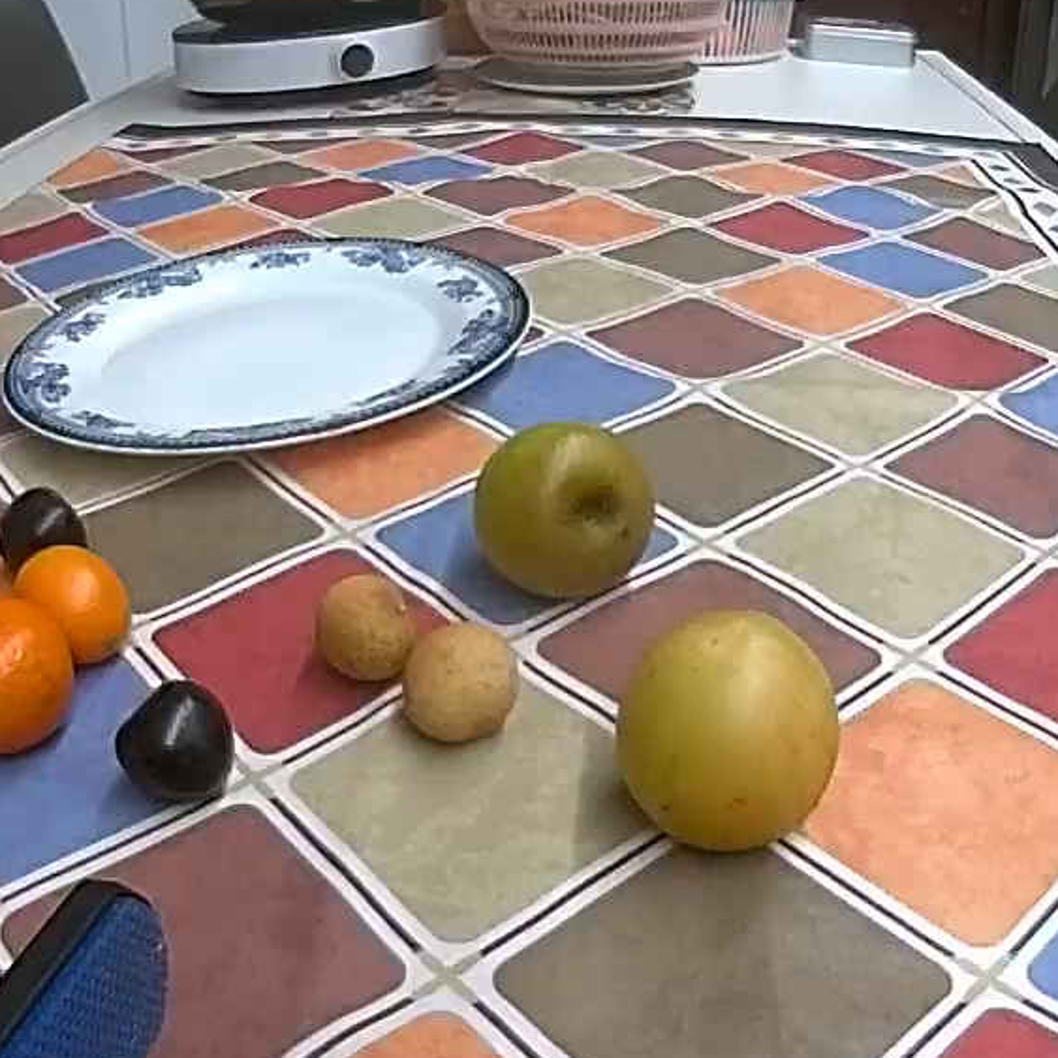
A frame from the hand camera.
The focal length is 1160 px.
### How wide do my fingers need to spread to hold the green apple at (564, 506)?
The width across the green apple at (564, 506) works out to 0.048 m.

### What's the actual width across the yellow pear at (728, 731)?
Edge to edge, the yellow pear at (728, 731) spans 0.046 m.

### checking depth order, the yellow pear at (728, 731) or the green apple at (564, 506) nearer the camera?
Depth-wise, of the yellow pear at (728, 731) and the green apple at (564, 506), the nearer is the yellow pear.

### In this picture, how far from the camera is the empty blue-rimmed white plate at (273, 431)?
From where the picture was taken, the empty blue-rimmed white plate at (273, 431) is about 0.374 m away.

### Estimate, in the real 3D scene, the distance from the empty blue-rimmed white plate at (273, 431) to the yellow pear at (728, 731).
Measured in 3D, the distance from the empty blue-rimmed white plate at (273, 431) to the yellow pear at (728, 731) is 0.218 m.

